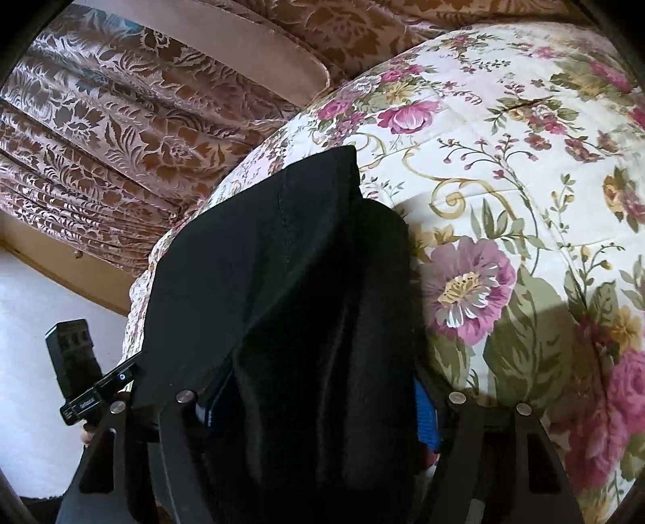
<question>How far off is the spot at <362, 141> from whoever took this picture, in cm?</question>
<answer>20.5 centimetres</answer>
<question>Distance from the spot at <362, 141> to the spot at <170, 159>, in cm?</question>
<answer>47.1 centimetres</answer>
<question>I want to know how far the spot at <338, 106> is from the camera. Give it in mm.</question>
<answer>266 millimetres</answer>
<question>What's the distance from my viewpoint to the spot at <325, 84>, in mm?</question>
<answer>314 millimetres</answer>
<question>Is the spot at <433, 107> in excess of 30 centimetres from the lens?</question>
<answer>no</answer>
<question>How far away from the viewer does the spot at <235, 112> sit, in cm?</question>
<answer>36.4 centimetres</answer>
